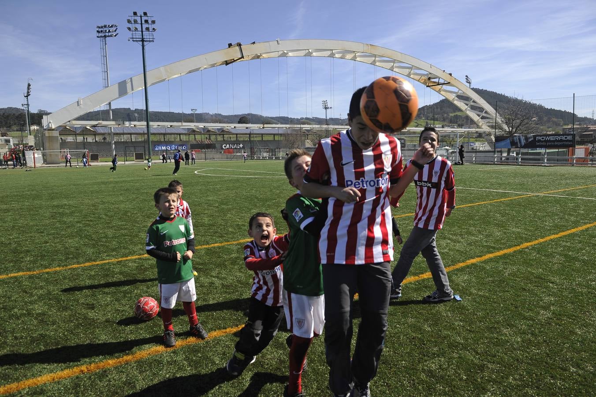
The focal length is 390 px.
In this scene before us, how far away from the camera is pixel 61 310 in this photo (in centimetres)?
423

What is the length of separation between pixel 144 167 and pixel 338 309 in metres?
37.8

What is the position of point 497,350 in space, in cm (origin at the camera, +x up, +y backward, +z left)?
(-131, -335, -174)

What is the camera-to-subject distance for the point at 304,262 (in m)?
2.54

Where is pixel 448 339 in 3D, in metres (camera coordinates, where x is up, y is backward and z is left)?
(-1.29, -3.54, -1.39)

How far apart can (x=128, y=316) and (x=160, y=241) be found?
121 centimetres

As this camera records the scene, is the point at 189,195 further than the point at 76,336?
Yes

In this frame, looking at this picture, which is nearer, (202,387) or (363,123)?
(363,123)

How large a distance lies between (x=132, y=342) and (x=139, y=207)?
27.7 ft

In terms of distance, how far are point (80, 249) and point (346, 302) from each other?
20.1 feet

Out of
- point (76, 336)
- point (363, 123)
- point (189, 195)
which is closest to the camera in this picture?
point (363, 123)

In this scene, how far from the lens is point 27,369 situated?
3.08 meters

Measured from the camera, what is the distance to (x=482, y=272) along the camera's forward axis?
5.40 metres

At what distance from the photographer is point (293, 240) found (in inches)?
102

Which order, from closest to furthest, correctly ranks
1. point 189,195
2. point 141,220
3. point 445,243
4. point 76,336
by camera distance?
point 76,336
point 445,243
point 141,220
point 189,195

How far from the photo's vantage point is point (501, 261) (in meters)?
5.83

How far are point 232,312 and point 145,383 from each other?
136cm

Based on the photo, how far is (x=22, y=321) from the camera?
3.95 meters

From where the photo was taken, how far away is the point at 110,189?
16234 millimetres

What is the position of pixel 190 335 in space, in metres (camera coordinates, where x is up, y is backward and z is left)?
(-1.30, -3.66, 1.02)

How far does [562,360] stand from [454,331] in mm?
861

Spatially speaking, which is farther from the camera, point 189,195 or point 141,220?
point 189,195

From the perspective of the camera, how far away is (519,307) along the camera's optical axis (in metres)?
4.24
